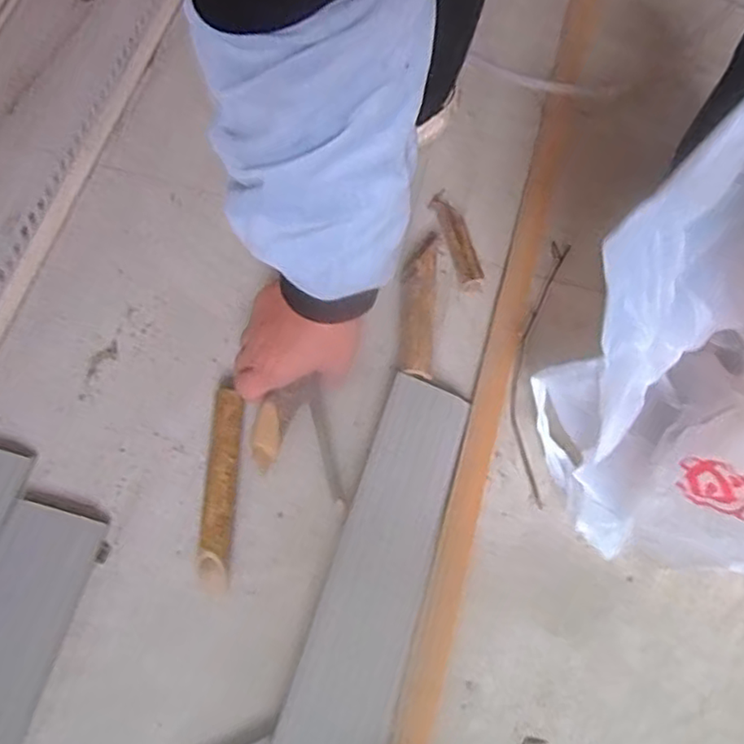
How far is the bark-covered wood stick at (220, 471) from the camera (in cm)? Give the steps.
Endpoints: (230, 378), (209, 590)
Real span ≈ 17.0 cm
Apparent span = √((230 − 209)² + (590 − 378)²) = 213 px
Focal length ≈ 640 px
Distance from the camera = focal length × real span / apparent span = 640 × 17.0 / 213 = 51.1 cm
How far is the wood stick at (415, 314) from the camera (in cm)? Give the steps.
Endpoints: (426, 233), (418, 376)
Real span ≈ 13.1 cm
Apparent span = √((426 − 418)² + (376 − 233)²) = 143 px
Distance from the camera = focal length × real span / apparent span = 640 × 13.1 / 143 = 58.6 cm
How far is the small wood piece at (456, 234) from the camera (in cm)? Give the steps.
Endpoints: (437, 192), (476, 288)
Real span ≈ 10.0 cm
Apparent span = √((476 − 437)² + (288 − 192)²) = 104 px
Distance from the camera = focal length × real span / apparent span = 640 × 10.0 / 104 = 61.5 cm
